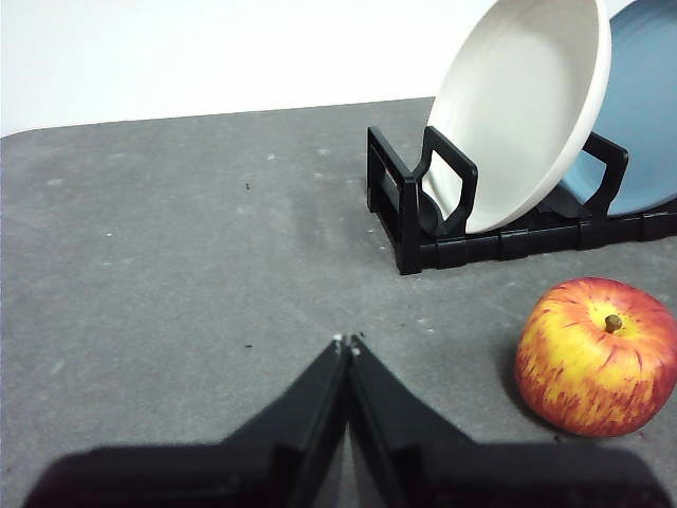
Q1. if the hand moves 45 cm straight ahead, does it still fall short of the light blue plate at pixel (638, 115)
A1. no

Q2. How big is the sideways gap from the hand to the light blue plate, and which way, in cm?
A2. right 24.9 cm

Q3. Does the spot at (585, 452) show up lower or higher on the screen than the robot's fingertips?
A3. lower

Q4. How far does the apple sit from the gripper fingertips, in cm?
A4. about 13.6 cm

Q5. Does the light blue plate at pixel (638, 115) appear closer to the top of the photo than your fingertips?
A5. yes

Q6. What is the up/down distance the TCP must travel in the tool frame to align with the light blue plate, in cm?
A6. up 3.9 cm

